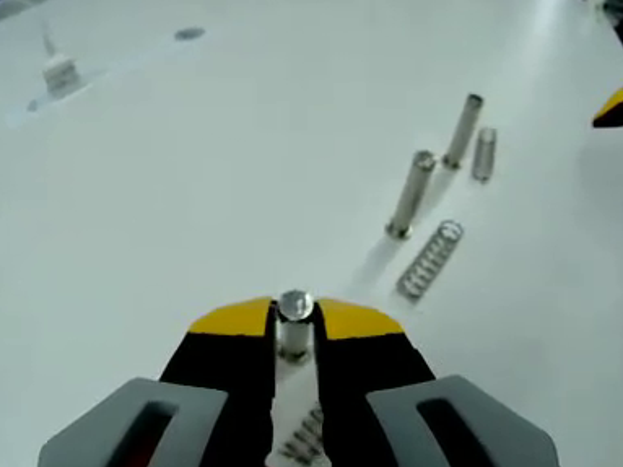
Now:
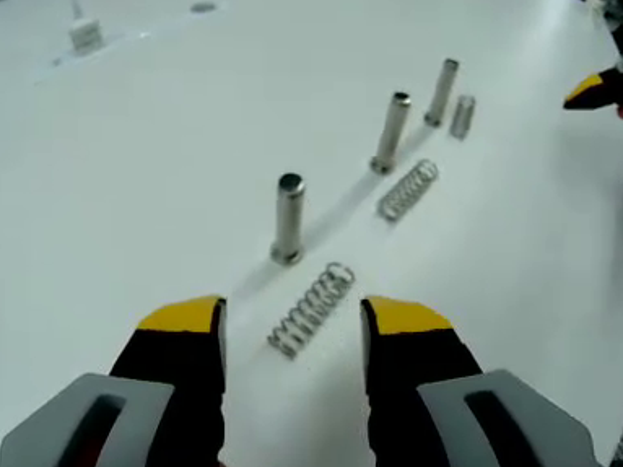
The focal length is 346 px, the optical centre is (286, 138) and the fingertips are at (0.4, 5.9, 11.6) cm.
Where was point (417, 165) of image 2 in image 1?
[439, 227]
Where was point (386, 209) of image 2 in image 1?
[409, 286]
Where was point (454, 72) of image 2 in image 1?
[478, 109]
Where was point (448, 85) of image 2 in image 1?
[470, 124]
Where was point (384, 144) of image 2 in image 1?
[404, 208]
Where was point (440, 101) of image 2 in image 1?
[460, 142]
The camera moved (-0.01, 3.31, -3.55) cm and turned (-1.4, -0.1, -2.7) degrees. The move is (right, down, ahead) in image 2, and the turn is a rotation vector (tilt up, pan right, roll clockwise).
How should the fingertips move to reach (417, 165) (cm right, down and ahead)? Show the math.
In image 1: (439, 227)
Lens distortion: too large to triangulate
Depth by eye ≈ 22.4 cm
Right of the camera ≈ 8.9 cm
Down from the camera ≈ 1.8 cm
Offset = (right, down, depth) - fingertips = (8.9, 1.8, 22.4) - (0.4, 5.9, 11.6) = (8.5, -4.1, 10.8) cm
Between the fingers? no
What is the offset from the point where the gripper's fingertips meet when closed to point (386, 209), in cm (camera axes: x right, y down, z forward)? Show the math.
In image 1: (409, 286)
Lens distortion: too large to triangulate
Depth by eye ≈ 19.7 cm
Right of the camera ≈ 5.9 cm
Down from the camera ≈ 4.2 cm
Offset = (right, down, depth) - fingertips = (5.9, 4.2, 19.7) - (0.4, 5.9, 11.6) = (5.5, -1.7, 8.1) cm
Between the fingers? no
